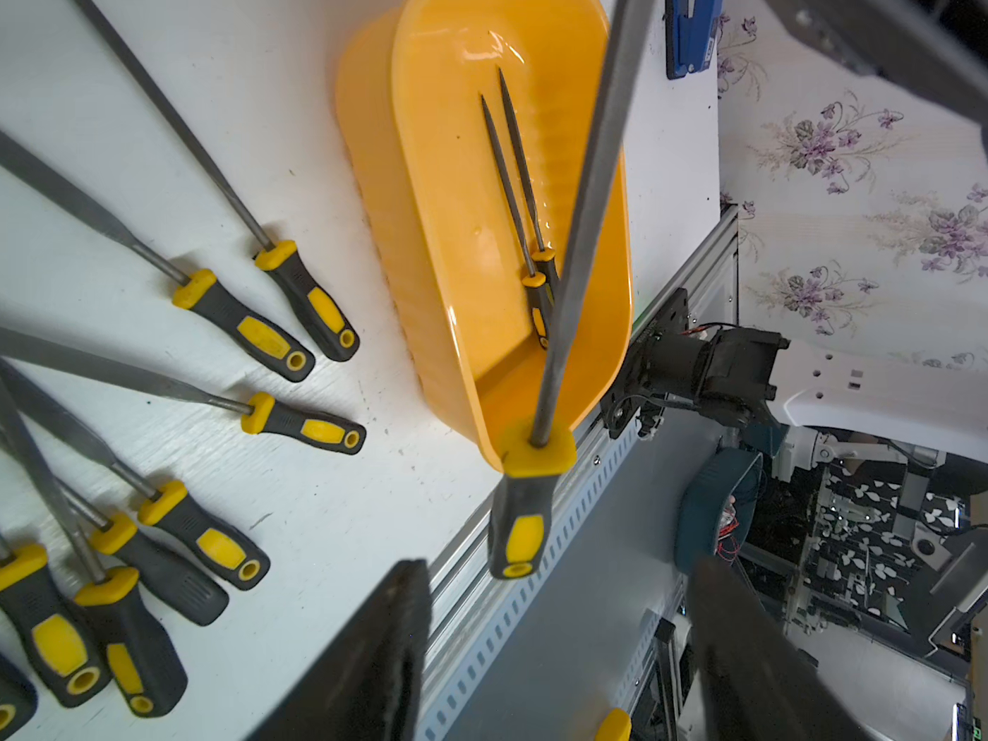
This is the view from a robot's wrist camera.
In the wrist camera image, what side-to-side and up-down translation aligns the tool tip with the storage box near (475, 20)? Spell it out. Answer: left by five centimetres and up by ten centimetres
What's the depth of the storage box near (475, 20) in this frame? Spell it out. Answer: twenty-seven centimetres
